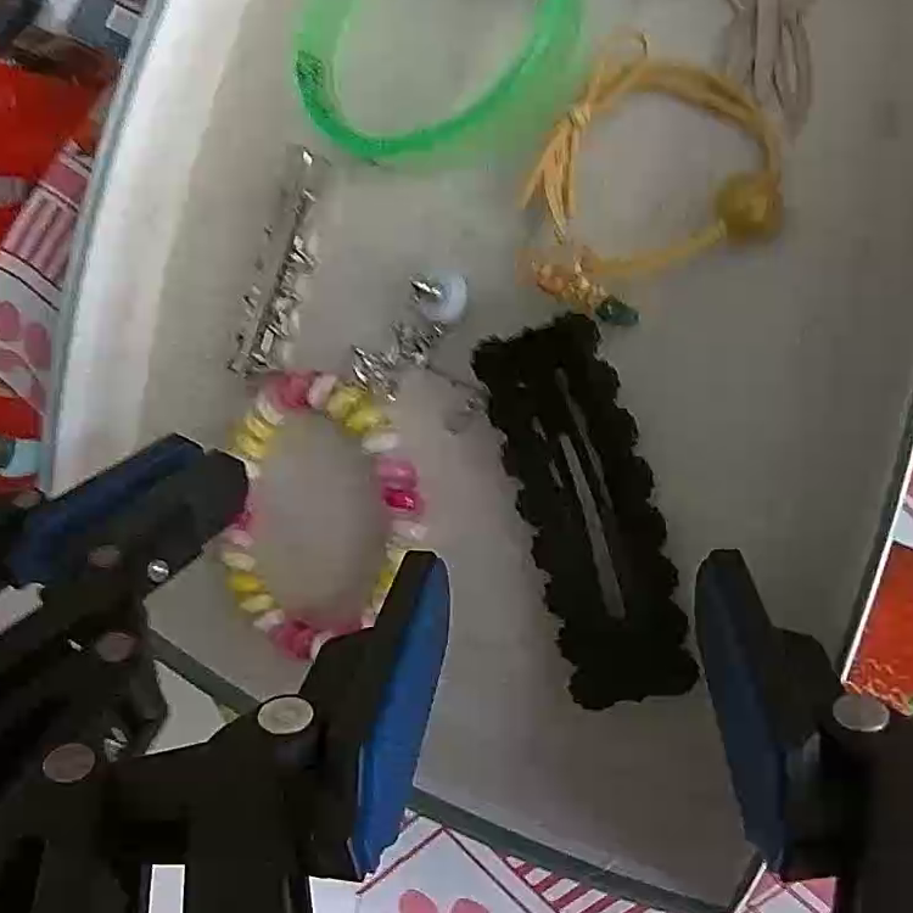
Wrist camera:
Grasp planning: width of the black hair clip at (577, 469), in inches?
About 1.0 in.
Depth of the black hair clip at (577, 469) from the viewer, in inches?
I'd say 6.0 in.
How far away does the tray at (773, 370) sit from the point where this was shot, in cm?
It's about 14.2 cm away.
